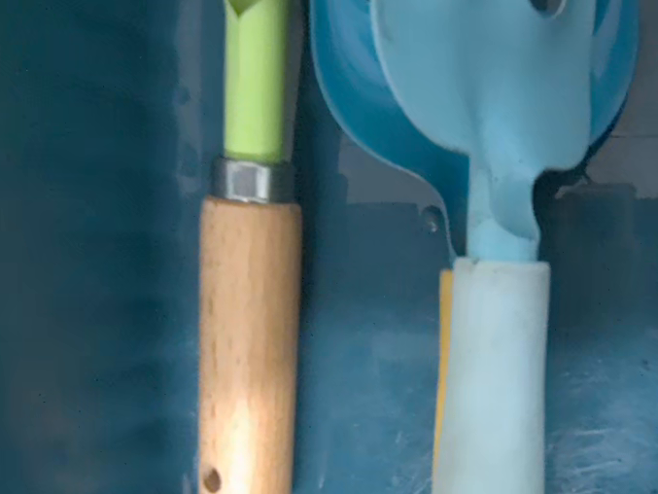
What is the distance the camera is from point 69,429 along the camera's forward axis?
0.16 meters

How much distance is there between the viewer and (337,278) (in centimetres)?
17.6

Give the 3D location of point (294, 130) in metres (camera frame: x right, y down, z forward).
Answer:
(-0.007, -0.027, 0.179)

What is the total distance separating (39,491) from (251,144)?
85mm

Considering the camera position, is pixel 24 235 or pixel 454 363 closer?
pixel 454 363

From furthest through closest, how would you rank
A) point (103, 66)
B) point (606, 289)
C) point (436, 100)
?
point (103, 66) → point (606, 289) → point (436, 100)

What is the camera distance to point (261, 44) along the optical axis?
15.7 centimetres

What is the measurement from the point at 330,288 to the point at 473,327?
2.56 inches

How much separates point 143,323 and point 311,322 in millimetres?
42

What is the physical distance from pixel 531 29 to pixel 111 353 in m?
0.12

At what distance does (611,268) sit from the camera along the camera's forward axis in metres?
0.15

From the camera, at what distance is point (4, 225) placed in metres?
0.15

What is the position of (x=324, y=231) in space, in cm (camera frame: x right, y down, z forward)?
(0.0, -0.3, 17.7)

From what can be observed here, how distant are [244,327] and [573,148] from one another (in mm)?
83

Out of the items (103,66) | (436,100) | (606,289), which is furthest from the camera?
(103,66)

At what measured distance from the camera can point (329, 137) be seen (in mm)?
176

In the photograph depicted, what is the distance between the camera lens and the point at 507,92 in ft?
0.41

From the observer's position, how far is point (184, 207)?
187 mm

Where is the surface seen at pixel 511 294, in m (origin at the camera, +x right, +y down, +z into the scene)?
(0.033, 0.008, 0.114)

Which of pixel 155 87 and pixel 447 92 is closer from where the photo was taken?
pixel 447 92

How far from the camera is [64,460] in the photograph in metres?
0.16

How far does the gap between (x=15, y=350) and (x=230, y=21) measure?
0.262 feet
